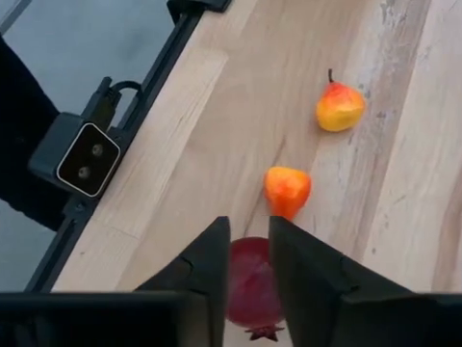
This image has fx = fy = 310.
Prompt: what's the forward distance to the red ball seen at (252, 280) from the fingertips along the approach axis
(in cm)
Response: about 3.1 centimeters

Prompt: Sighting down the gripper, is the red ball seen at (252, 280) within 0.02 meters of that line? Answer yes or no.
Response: no

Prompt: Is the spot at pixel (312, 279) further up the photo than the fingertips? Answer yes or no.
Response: no

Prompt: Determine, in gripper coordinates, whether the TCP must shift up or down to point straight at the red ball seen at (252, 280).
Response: down

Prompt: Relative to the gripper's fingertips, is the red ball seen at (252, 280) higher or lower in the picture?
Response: lower

